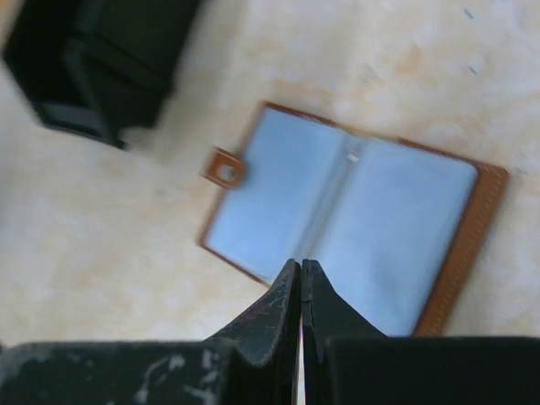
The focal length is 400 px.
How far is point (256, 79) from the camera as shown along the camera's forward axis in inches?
11.07

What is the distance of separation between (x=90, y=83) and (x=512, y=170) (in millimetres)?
256

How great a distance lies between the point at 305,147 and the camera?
0.757 feet

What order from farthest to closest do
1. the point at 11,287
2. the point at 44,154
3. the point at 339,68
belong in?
the point at 44,154 → the point at 11,287 → the point at 339,68

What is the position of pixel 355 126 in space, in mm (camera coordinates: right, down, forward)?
(50, -44, 227)

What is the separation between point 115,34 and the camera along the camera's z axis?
0.276 meters

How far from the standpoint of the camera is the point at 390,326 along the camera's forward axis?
180 mm

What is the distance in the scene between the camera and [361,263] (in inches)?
7.70

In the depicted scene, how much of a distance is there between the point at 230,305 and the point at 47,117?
232mm

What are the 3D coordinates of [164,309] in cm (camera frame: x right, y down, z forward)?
(-7.0, 7.2, 27.5)

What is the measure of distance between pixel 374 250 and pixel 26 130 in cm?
41.7

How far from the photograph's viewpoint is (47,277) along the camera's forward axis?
1.182 feet

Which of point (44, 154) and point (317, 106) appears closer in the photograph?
point (317, 106)

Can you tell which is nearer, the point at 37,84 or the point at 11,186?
the point at 37,84

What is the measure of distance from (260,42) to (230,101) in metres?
0.048

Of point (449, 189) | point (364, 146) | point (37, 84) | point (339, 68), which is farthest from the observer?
point (37, 84)

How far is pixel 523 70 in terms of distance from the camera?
0.595ft

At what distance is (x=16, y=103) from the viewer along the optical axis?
1.584 ft

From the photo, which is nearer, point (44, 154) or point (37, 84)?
point (37, 84)

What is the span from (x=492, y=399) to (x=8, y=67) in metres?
0.393

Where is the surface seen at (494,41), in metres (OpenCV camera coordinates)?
(0.116, -0.083, 0.193)

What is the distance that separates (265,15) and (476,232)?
217mm

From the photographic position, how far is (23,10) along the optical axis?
0.332m
